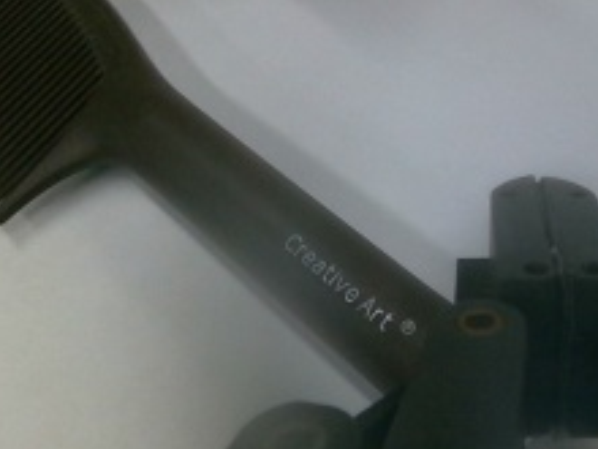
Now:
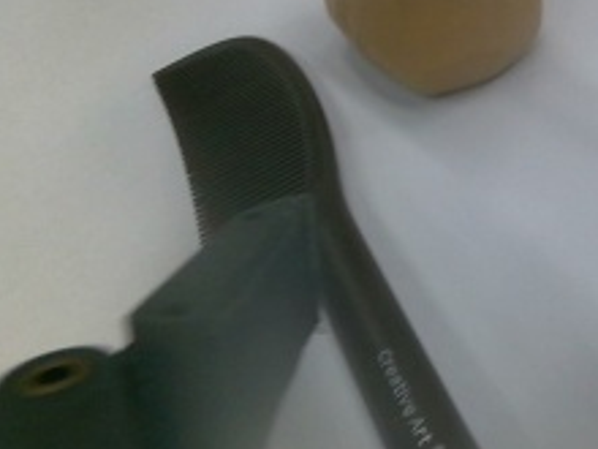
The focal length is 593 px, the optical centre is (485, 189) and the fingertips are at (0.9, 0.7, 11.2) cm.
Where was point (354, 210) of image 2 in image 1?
[189, 95]
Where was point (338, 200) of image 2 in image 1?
[161, 87]
